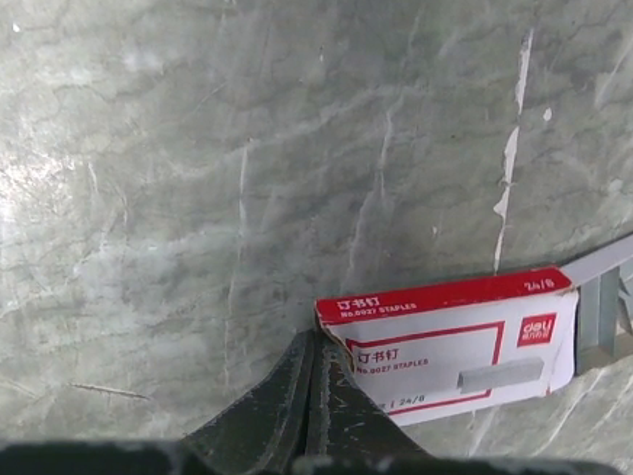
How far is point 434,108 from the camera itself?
0.133 metres

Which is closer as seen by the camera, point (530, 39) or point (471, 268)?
point (530, 39)

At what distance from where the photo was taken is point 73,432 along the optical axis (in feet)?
0.482

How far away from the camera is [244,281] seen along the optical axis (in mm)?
140

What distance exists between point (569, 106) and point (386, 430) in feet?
0.325

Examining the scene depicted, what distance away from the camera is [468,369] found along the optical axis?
0.488ft

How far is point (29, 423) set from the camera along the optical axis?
0.143 m

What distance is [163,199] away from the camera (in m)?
0.129

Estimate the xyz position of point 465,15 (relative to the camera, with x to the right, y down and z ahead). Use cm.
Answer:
(3.3, -4.9, 12.7)

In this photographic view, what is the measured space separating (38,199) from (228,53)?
0.166 ft

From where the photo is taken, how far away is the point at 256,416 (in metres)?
0.089

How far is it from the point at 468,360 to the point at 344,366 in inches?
1.85

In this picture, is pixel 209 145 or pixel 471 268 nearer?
pixel 209 145

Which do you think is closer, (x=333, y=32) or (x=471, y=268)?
(x=333, y=32)

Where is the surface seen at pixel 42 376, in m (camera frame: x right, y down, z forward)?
(-0.067, 0.034, 0.139)

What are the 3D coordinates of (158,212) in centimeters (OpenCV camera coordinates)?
(-3.5, -0.5, 12.9)

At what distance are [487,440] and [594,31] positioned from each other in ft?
0.411

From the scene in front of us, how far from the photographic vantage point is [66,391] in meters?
0.142

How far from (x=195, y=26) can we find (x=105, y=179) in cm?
3.7

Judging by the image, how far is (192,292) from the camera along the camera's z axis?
13.8 centimetres

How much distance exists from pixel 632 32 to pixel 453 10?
0.155ft
